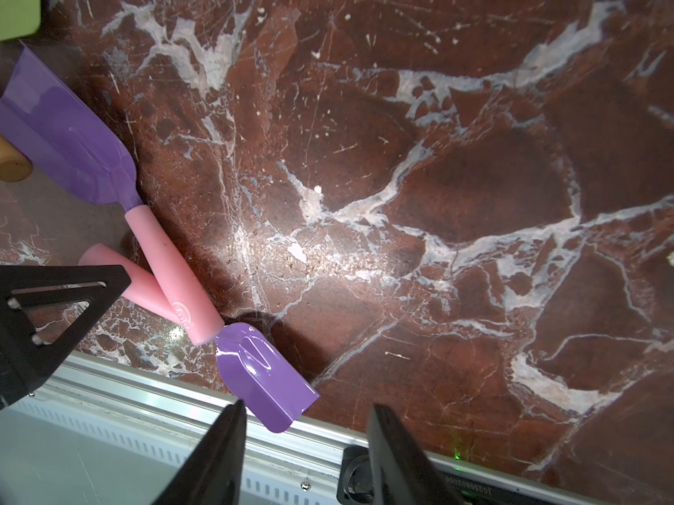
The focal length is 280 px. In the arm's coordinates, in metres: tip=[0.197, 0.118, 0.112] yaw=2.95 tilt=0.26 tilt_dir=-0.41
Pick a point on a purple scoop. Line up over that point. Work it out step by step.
Purple scoop: at (41, 116)
Spot straight below the gripper: (348, 268)
Gap right in the picture ≈ -0.205 m
Gap up in the picture ≈ 0.087 m
Picture right, in the arm's axes = (cos(yaw), sin(yaw)) = (cos(2.95), sin(2.95)) = (-0.982, 0.190)
Picture up, in the arm's axes = (-sin(yaw), cos(yaw)) = (-0.190, -0.982)
Move = gap right · picture right + gap up · picture up = -0.205 · (-0.982, 0.190) + 0.087 · (-0.190, -0.982) = (0.185, -0.124) m
Goal = tip + move = (0.197, 0.118) + (0.185, -0.124) = (0.382, -0.006) m
Length of the move = √(0.185² + (-0.124)²) = 0.223 m
Already lined up (within 0.02 m)? 0.223 ≥ 0.02, so no
